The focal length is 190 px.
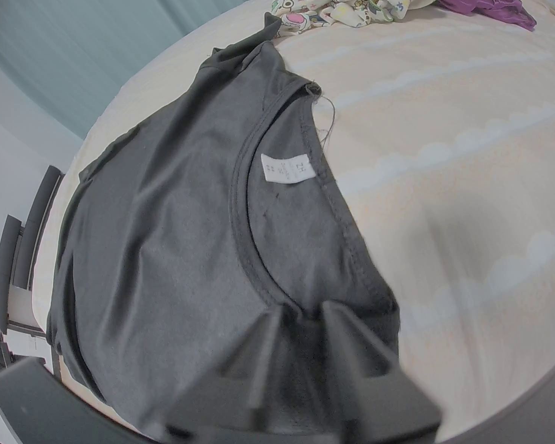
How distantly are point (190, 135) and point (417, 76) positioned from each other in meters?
0.224

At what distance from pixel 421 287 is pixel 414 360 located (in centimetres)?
3.4

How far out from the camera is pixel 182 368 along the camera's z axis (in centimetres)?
10.2

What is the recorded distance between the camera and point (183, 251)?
0.131m

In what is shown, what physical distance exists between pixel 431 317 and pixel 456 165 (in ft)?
0.277

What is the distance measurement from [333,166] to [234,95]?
0.151 m

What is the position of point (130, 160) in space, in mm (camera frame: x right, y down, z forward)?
(-226, -87, 250)

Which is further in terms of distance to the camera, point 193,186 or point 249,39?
point 249,39

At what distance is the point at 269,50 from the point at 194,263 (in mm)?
225

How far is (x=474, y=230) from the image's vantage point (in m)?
0.069

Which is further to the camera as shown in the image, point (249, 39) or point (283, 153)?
point (249, 39)

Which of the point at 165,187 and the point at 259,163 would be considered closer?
the point at 259,163

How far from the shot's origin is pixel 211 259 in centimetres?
12.0

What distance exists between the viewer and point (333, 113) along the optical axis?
0.424 feet

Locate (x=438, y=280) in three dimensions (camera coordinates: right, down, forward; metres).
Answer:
(0.074, 0.029, 0.072)

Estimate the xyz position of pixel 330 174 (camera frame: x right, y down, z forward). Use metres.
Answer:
(0.032, -0.028, 0.112)

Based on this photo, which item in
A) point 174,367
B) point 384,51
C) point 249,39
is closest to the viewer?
point 174,367

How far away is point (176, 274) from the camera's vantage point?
0.127m

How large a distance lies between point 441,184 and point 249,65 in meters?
0.252

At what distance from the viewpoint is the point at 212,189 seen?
14.4 cm

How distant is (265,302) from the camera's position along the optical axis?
0.102 meters

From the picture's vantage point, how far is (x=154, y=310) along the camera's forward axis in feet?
0.411

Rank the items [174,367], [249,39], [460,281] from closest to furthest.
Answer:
[460,281] < [174,367] < [249,39]
